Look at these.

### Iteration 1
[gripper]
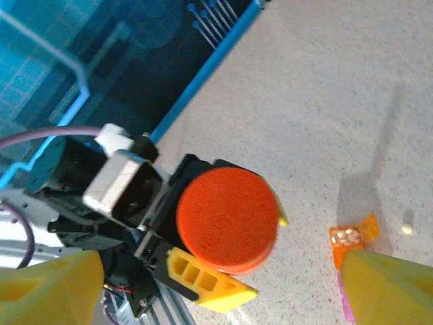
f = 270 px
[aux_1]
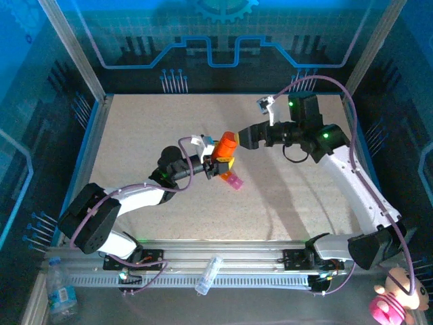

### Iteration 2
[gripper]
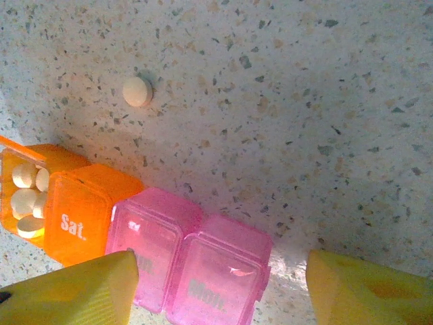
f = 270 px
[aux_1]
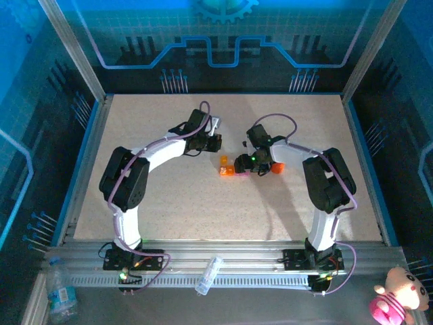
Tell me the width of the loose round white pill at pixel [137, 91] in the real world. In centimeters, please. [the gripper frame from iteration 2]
1.2 centimeters
